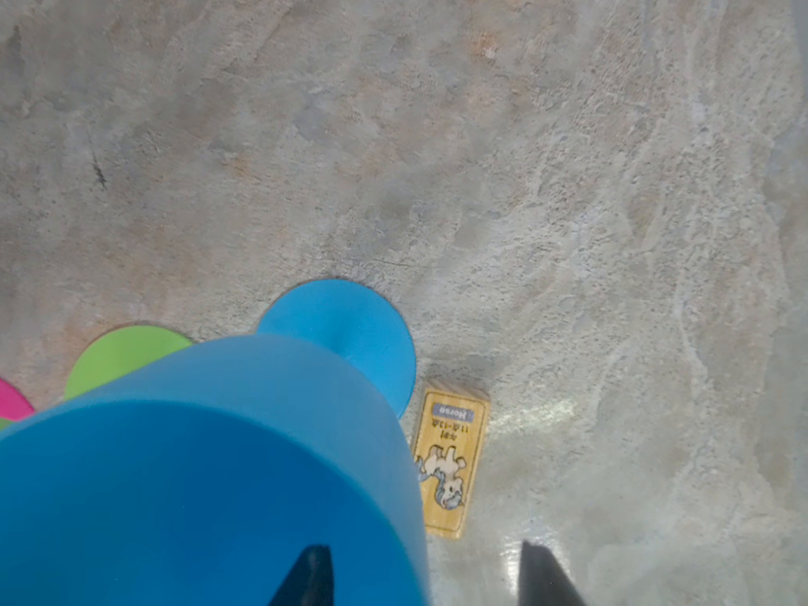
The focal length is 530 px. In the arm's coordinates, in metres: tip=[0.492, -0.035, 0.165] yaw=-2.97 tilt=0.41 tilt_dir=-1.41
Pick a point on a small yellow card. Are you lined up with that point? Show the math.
Small yellow card: pixel (451, 424)
Where the gripper would land: (417, 575)
Offset right in the picture ≈ 0.015 m
Offset up in the picture ≈ -0.019 m (as if seen from straight overhead; perspective puts the point's pixel above the landing spot)
Picture right, in the arm's axes = (cos(yaw), sin(yaw)) = (cos(-2.97), sin(-2.97)) = (-0.985, -0.171)
Picture up, in the arm's axes = (-sin(yaw), cos(yaw)) = (0.171, -0.985)
Move = offset right × picture right + offset up × picture up = 0.015 × (-0.985, -0.171) + (-0.019) × (0.171, -0.985) = (-0.018, 0.016) m
Goal = tip + move = (0.492, -0.035) + (-0.018, 0.016) = (0.474, -0.019) m
Distance to move = √((-0.018)² + 0.016²) = 0.024 m
Lined up (within 0.02 m)? 0.024 ≥ 0.02, so no
